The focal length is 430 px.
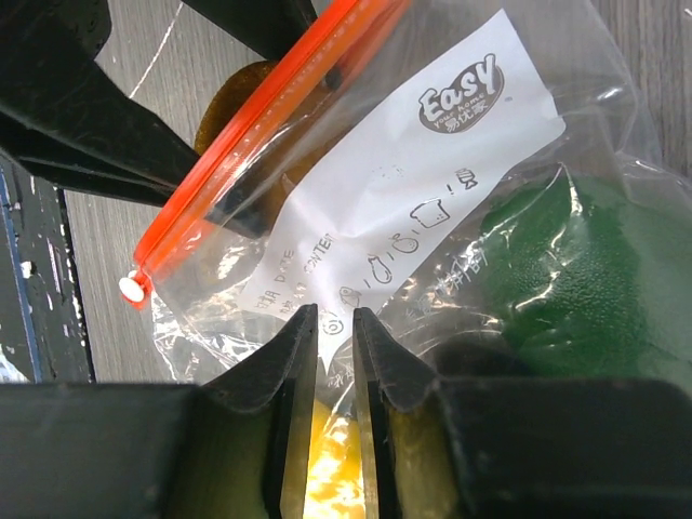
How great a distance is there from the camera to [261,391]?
7.5 cm

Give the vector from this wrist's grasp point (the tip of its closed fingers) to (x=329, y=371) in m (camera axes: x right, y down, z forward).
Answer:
(-0.002, 0.026, 0.023)

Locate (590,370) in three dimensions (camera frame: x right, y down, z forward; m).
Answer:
(0.068, 0.029, 0.113)

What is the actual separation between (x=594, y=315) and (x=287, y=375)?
3.23 inches

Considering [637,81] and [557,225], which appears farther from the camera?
[637,81]

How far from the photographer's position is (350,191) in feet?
0.43

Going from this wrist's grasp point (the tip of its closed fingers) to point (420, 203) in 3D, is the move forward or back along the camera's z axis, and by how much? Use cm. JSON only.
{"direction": "back", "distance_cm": 2.3}

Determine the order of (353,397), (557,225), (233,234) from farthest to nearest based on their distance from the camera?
(353,397) > (233,234) > (557,225)

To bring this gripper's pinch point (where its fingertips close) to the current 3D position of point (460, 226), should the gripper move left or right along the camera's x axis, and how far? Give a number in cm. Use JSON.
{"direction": "right", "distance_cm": 3.8}

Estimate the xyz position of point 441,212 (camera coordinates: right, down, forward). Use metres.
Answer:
(0.030, -0.015, 0.125)

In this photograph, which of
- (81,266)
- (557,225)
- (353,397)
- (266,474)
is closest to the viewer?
(266,474)

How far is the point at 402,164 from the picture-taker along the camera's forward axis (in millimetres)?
127

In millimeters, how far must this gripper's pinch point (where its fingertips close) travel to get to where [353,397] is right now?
45

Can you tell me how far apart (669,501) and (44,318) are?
38.2cm

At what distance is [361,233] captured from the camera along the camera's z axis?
5.36 inches

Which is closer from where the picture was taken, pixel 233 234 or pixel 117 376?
pixel 233 234

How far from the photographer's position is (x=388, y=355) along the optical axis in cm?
9.7

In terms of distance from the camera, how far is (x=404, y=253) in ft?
0.45

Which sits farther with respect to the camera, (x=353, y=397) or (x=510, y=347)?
(x=353, y=397)

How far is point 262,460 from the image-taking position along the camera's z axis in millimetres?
57

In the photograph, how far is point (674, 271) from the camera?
0.349ft

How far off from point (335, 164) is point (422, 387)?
0.244ft

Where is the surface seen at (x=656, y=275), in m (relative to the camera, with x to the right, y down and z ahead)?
(0.080, 0.003, 0.106)

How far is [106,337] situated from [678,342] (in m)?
0.31

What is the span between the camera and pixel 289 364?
92 mm

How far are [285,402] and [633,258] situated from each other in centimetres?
9.3

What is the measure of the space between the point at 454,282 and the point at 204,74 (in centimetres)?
18.0
